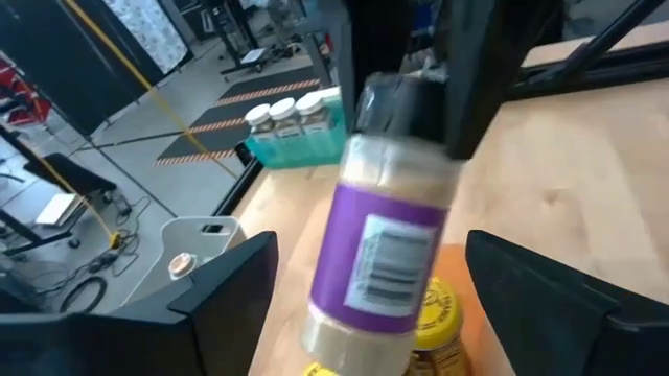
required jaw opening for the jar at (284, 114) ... 4.5 cm
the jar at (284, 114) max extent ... 6.3 cm
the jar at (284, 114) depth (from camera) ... 55.2 cm
